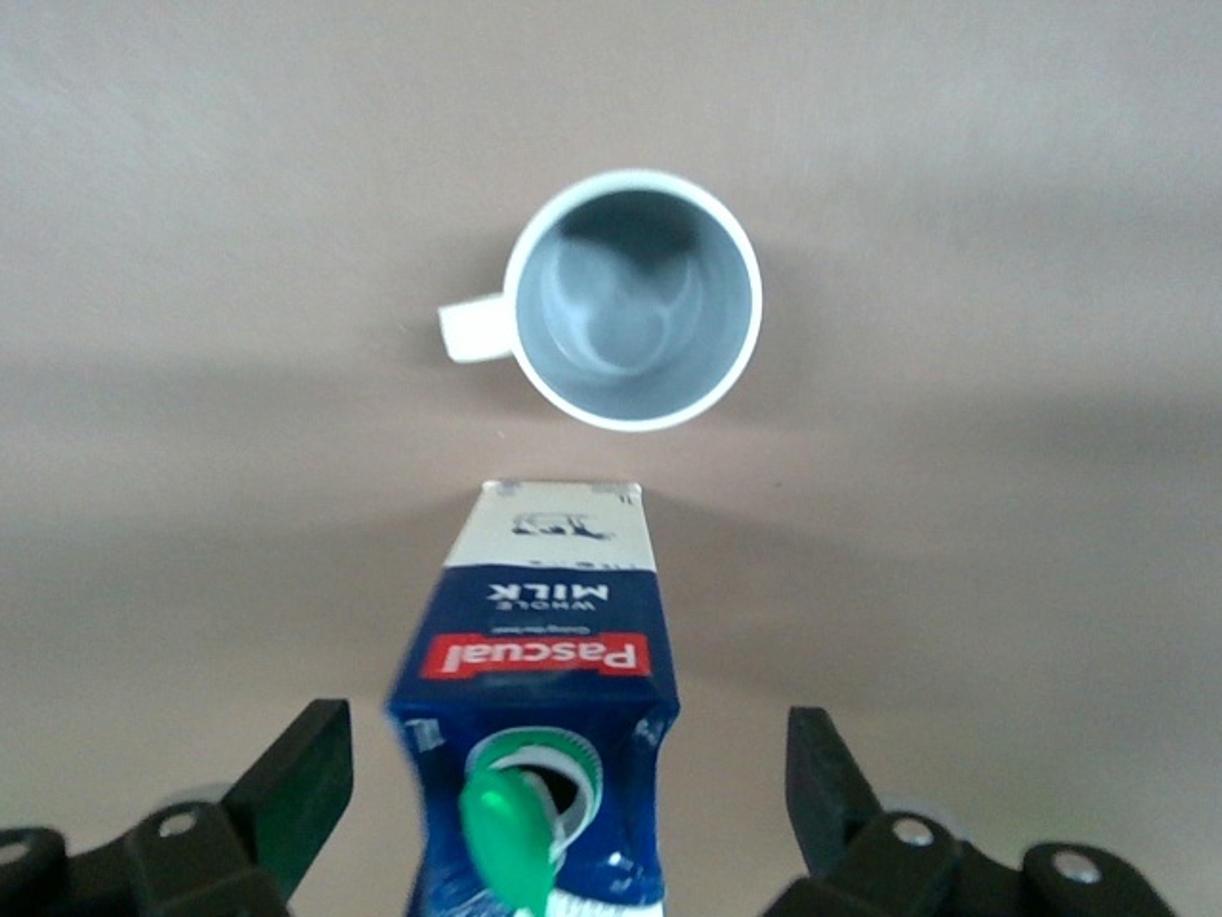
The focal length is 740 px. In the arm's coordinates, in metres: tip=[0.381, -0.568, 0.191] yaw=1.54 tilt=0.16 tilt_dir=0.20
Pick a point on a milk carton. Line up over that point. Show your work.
Milk carton: pixel (531, 705)
Going straight down, the gripper lands at: (570, 746)
Gap right in the image ~ -0.008 m
Gap up in the image ~ 0.010 m
Image right, in the arm's axes = (cos(yaw), sin(yaw)) = (cos(1.54), sin(1.54)) = (0.031, 1.000)
Image up, in the arm's axes = (-sin(yaw), cos(yaw)) = (-1.000, 0.031)
Move = gap right * image right + gap up * image up = -0.008 * (0.031, 1.000) + 0.010 * (-1.000, 0.031) = (-0.010, -0.008) m
New position = tip + move = (0.381, -0.568) + (-0.010, -0.008) = (0.371, -0.576) m
Length of the move = sqrt((-0.010)**2 + (-0.008)**2) = 0.013 m
Lined up before moving (within 0.02 m)? 0.013 < 0.02, so yes
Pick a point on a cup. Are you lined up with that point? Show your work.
Cup: pixel (625, 310)
Going straight down, the gripper lands at: (570, 746)
Gap right in the image ~ 0.022 m
Gap up in the image ~ 0.089 m
Image right, in the arm's axes = (cos(yaw), sin(yaw)) = (cos(1.54), sin(1.54)) = (0.031, 1.000)
Image up, in the arm's axes = (-sin(yaw), cos(yaw)) = (-1.000, 0.031)
Move = gap right * image right + gap up * image up = 0.022 * (0.031, 1.000) + 0.089 * (-1.000, 0.031) = (-0.088, 0.025) m
New position = tip + move = (0.381, -0.568) + (-0.088, 0.025) = (0.293, -0.543) m
Length of the move = sqrt((-0.088)**2 + 0.025**2) = 0.091 m
Lined up (within 0.02 m)? 0.091 >= 0.02, so no
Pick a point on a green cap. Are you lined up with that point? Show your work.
Green cap: pixel (516, 831)
Going straight down, the gripper lands at: (570, 746)
Gap right in the image ~ -0.012 m
Gap up in the image ~ -0.011 m
Image right, in the arm's axes = (cos(yaw), sin(yaw)) = (cos(1.54), sin(1.54)) = (0.031, 1.000)
Image up, in the arm's axes = (-sin(yaw), cos(yaw)) = (-1.000, 0.031)
Move = gap right * image right + gap up * image up = -0.012 * (0.031, 1.000) + (-0.011) * (-1.000, 0.031) = (0.011, -0.012) m
New position = tip + move = (0.381, -0.568) + (0.011, -0.012) = (0.392, -0.580) m
Length of the move = sqrt(0.011**2 + (-0.012)**2) = 0.016 m
Lined up (within 0.02 m)? 0.016 < 0.02, so yes
